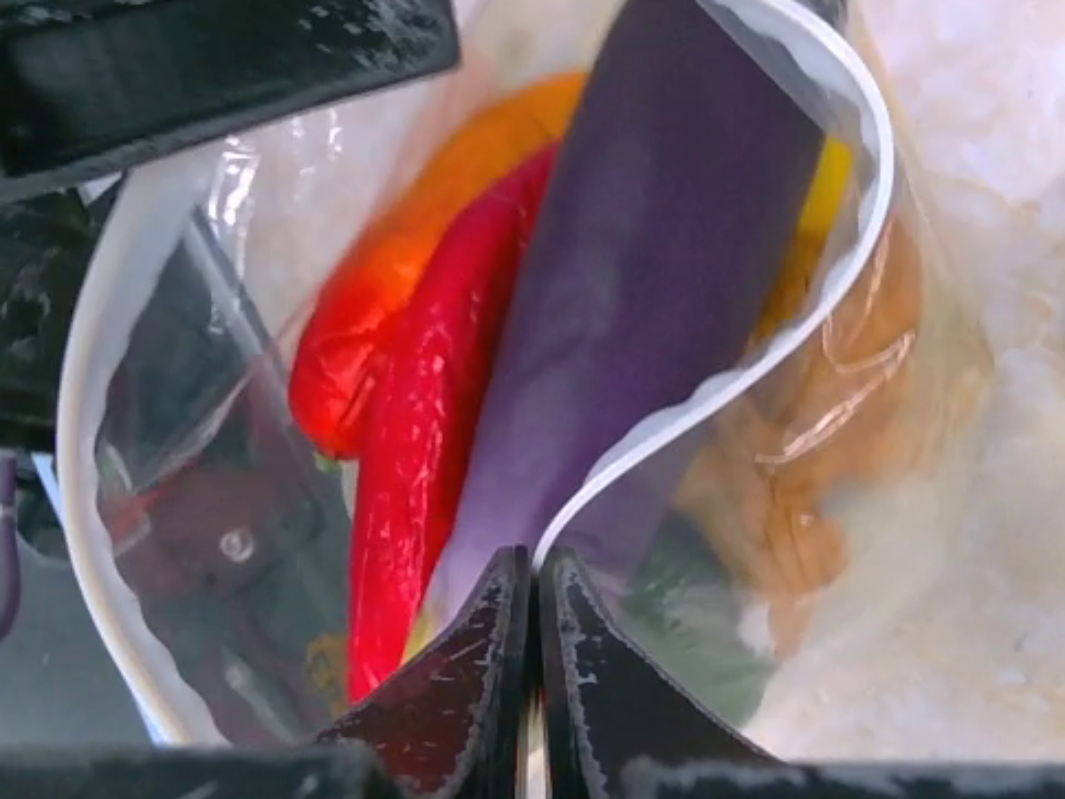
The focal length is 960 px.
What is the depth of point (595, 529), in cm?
15.6
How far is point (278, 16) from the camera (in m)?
0.158
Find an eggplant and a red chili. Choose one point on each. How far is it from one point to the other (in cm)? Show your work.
Eggplant: pixel (689, 150), depth ~ 17.1 cm
Red chili: pixel (436, 370), depth ~ 17.6 cm
Difference in the image plane ~ 6.1 cm
Depth difference = 17.6 - 17.1 = 0.5 cm
Straight-line distance = sqrt(difference in the image plane**2 + depth difference**2) = sqrt(6.1**2 + 0.5**2) = 6.1 cm
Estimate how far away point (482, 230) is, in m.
0.183
